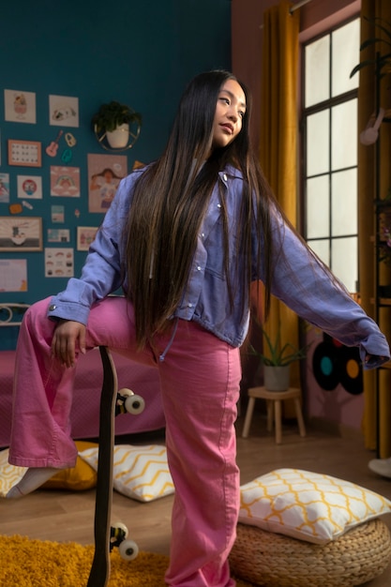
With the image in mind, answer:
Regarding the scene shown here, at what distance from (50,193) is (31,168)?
0.64 ft

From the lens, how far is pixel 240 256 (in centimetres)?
163

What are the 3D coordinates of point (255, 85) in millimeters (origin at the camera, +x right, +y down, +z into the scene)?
(404, -1398, 4602)

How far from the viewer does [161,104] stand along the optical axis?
4.72 m

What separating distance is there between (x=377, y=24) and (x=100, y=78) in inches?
77.1

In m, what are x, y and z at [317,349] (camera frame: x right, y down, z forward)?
(0.73, 0.33, 4.09)

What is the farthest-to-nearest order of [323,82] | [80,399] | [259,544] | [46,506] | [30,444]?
[323,82], [80,399], [46,506], [259,544], [30,444]

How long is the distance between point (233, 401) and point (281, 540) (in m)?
0.60

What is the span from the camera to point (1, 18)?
13.8ft

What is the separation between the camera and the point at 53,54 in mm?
4383

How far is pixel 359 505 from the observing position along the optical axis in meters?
2.14

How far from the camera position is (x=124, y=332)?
1.55 meters

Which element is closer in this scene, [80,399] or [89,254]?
[89,254]

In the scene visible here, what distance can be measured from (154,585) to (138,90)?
3.48 m

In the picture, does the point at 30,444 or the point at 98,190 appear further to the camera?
the point at 98,190

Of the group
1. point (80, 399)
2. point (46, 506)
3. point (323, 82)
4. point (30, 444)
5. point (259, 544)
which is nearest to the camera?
point (30, 444)

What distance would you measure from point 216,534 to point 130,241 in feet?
2.50

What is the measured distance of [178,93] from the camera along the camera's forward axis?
4762 millimetres

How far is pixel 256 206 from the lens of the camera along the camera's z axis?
1.64 metres

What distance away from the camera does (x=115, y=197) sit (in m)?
1.66

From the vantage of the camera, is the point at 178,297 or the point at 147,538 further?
the point at 147,538

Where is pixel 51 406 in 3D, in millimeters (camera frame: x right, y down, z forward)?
(-318, 249, 1507)

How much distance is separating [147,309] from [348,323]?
461 millimetres
